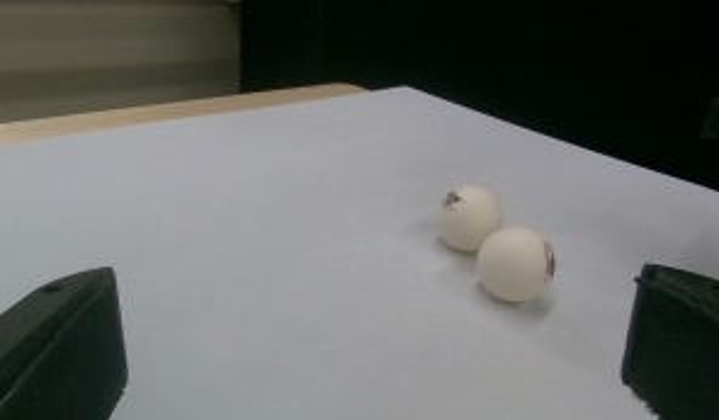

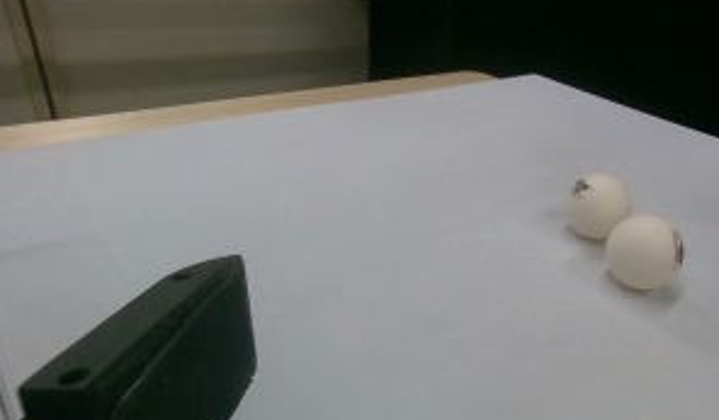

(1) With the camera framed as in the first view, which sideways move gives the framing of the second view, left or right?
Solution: left
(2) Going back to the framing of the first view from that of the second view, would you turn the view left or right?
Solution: right
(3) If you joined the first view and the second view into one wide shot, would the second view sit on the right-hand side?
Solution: no
